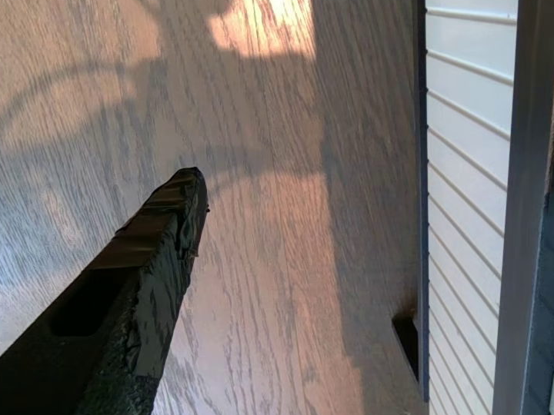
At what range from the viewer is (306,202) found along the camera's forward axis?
42.1 cm

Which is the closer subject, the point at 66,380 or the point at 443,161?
the point at 66,380

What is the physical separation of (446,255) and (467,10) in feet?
0.438

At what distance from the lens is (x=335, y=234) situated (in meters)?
0.435

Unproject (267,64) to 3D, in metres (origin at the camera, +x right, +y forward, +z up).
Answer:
(-0.006, 0.377, 0.107)

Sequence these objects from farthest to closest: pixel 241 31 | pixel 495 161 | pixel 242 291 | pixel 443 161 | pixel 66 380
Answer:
1. pixel 242 291
2. pixel 241 31
3. pixel 443 161
4. pixel 495 161
5. pixel 66 380

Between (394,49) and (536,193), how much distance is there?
27.4 centimetres

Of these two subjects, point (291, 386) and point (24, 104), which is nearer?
point (24, 104)

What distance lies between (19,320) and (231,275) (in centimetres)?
18.1

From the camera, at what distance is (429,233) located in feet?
0.996

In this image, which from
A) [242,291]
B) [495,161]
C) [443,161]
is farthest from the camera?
[242,291]

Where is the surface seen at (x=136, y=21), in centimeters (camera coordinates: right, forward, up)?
(-9.5, 36.3, 12.9)

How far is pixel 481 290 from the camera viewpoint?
0.727ft

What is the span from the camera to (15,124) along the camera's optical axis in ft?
1.275

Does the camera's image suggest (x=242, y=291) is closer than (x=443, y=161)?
No

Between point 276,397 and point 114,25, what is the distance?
363mm

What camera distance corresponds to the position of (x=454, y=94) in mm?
230

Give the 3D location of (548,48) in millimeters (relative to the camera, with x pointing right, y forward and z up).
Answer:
(68, 116, 40)

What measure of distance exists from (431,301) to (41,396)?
283 mm

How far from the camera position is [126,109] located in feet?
1.269

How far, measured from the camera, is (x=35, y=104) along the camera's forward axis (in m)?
0.383

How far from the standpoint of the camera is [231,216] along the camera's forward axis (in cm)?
42.3

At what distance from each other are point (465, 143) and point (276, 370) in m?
0.339
